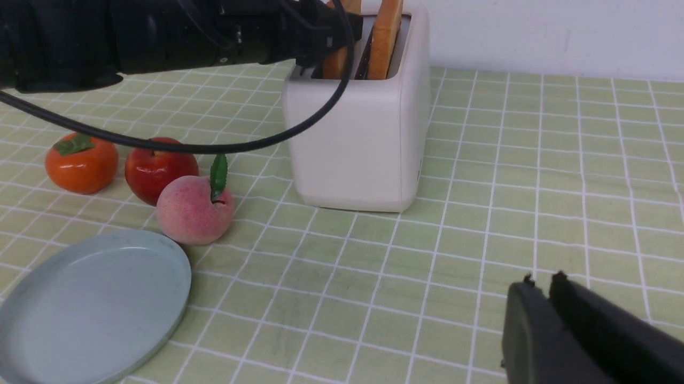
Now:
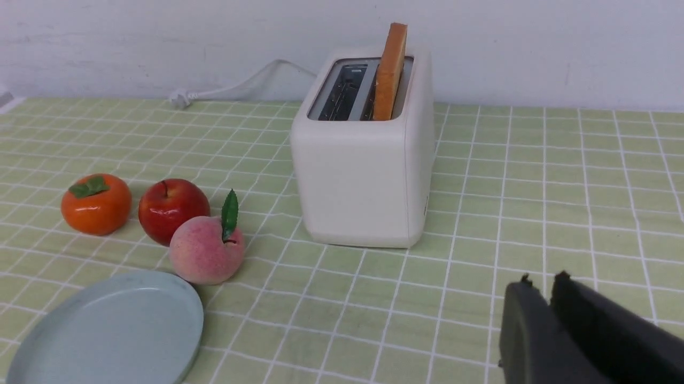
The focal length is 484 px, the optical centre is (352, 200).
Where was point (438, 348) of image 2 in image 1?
[426, 311]
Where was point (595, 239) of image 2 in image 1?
[588, 207]
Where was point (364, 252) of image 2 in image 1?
[356, 215]
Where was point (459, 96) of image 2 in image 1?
[456, 60]
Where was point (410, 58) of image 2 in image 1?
[408, 17]
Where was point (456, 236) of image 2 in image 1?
[449, 201]
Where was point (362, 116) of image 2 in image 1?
[356, 75]
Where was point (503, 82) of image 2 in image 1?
[501, 46]
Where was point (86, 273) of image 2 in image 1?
[72, 231]
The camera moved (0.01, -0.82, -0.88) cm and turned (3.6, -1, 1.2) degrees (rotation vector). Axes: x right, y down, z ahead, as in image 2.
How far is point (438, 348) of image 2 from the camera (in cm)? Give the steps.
Match in image 1: (426, 311)
Lens distortion: small
Without the rotation = (426, 311) rotated by (-3.6, 1, -1.2) degrees = (439, 342)
Shift in y = 342 - 348 = -6 px, too small to triangulate
Estimated depth ≈ 45.3 cm
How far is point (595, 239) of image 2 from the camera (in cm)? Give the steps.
Match in image 1: (588, 207)
Lens distortion: small
Without the rotation = (588, 207) rotated by (-3.6, 1, -1.2) degrees = (600, 233)
Shift in y = 233 - 239 = -6 px, too small to triangulate
Estimated depth ≈ 53.2 cm
